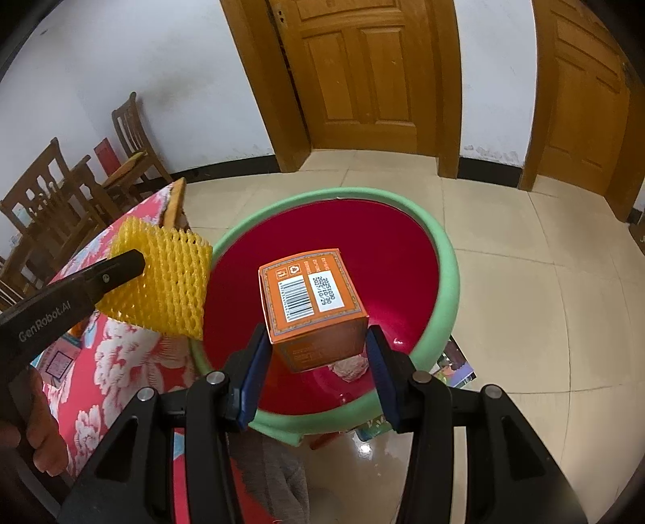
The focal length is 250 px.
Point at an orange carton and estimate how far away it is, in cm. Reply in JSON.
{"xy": [314, 312], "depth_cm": 10.5}
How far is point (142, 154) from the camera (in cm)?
132.8
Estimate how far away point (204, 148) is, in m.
1.391
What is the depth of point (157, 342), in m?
0.168
